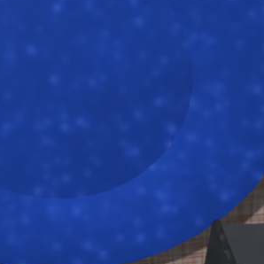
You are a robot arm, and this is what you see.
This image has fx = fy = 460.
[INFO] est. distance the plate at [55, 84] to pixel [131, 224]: 10.1 cm
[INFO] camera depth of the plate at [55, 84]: 23.4 cm
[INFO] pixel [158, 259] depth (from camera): 31.4 cm
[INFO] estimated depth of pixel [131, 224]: 27.9 cm
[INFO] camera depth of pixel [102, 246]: 28.5 cm
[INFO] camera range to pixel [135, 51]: 22.9 cm
